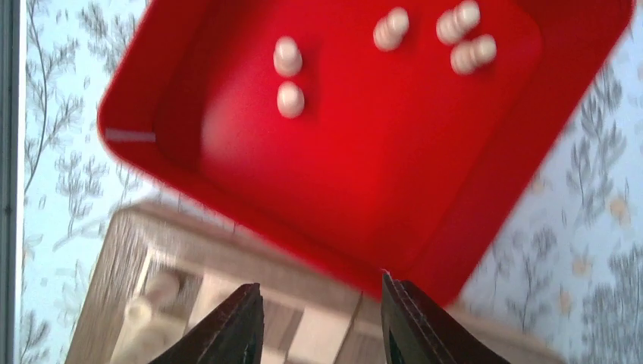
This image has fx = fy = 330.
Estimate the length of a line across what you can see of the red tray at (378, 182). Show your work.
Actual span ≈ 19.5 cm
Edge pixels: (113, 152), (546, 152)
Apparent span = 546 - 113 = 433 px
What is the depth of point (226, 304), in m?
0.08
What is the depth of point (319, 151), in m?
0.20
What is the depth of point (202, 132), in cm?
19.1
